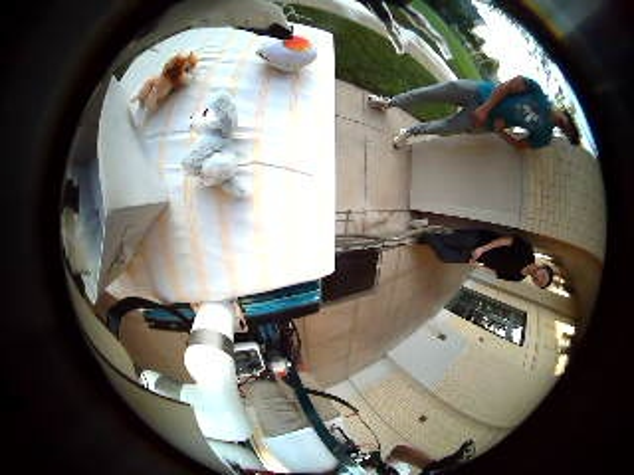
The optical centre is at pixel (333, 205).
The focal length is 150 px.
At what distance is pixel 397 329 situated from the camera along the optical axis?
2.082 metres

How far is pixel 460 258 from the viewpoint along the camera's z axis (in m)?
1.119

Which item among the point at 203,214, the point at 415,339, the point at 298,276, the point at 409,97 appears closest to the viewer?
the point at 203,214

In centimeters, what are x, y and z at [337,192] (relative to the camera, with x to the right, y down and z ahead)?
(5.9, -20.8, 116.3)

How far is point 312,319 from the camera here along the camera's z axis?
1260 millimetres

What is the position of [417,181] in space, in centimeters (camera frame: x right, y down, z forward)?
(95.2, -42.1, 146.2)

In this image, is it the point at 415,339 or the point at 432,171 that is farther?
the point at 415,339

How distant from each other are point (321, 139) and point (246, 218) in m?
0.221

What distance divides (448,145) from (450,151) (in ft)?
0.213

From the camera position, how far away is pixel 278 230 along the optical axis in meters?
0.281

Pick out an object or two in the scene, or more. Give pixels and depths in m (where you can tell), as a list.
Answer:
- low wall (496, 179)
- paved yard (371, 321): 1.676 m
- white-covered table (268, 228): 0.272 m
- orange-brown plush animal (167, 80)

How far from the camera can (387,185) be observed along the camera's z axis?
1390 mm

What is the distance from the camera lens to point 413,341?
7.908ft

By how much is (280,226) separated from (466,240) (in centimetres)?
161.6

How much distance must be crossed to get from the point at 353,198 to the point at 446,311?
4283 mm

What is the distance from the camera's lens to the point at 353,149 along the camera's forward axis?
3.850 feet

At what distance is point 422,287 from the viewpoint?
2.163 m

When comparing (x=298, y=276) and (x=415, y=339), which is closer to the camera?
(x=298, y=276)
